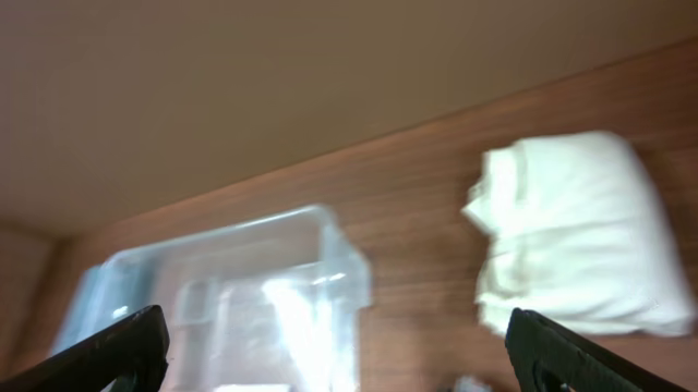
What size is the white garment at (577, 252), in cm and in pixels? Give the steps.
Physical size ≈ 18.8 cm
Endpoints: (563, 135), (587, 333)
Apparent size = √((587 − 563)² + (333 − 135)²) = 199 px
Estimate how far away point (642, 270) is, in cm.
27.9
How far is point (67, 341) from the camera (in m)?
0.637
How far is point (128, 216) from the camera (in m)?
0.795
